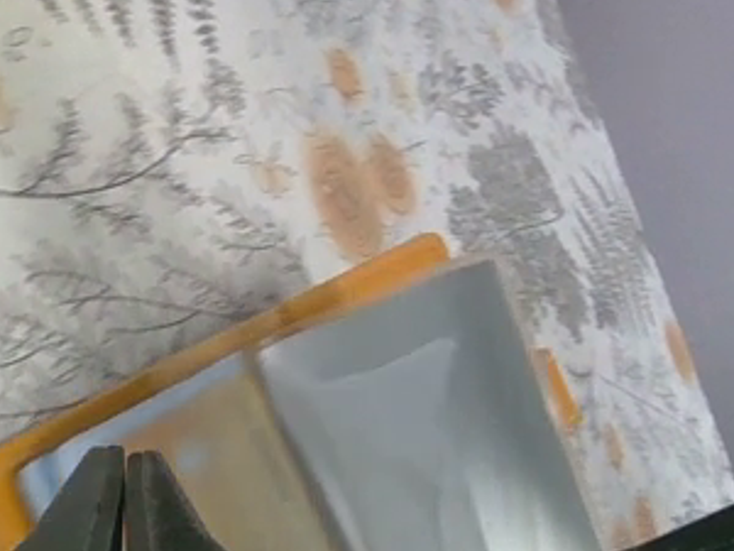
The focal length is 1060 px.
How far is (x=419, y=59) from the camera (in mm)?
446

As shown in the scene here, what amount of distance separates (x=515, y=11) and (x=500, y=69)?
0.233 feet

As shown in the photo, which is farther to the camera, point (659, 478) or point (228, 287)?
point (659, 478)

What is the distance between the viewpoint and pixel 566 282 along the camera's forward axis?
519 millimetres

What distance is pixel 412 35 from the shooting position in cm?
44.8

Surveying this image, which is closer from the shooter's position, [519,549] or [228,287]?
[519,549]

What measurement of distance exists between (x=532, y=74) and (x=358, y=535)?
423mm

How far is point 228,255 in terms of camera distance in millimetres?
275

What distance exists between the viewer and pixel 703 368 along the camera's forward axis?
28.31 inches

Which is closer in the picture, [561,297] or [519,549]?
[519,549]

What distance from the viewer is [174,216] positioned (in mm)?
260

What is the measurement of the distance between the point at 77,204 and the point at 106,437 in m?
0.055

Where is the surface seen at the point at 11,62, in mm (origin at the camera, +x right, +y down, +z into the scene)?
(-78, -47, 225)

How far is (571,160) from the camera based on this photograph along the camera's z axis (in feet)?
1.945

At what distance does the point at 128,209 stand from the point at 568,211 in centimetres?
34.8

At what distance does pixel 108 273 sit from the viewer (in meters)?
0.230

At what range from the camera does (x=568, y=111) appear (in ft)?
2.040

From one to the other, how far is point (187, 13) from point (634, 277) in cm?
38.9

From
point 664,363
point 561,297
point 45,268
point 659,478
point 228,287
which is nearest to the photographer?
point 45,268

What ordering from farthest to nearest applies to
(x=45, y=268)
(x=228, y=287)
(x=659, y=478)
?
1. (x=659, y=478)
2. (x=228, y=287)
3. (x=45, y=268)

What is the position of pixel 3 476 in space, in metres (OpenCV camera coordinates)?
(-0.066, 0.036, 0.181)

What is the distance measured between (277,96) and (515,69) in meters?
0.257

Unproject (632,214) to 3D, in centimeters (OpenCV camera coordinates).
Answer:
(15.0, -3.5, 66.7)
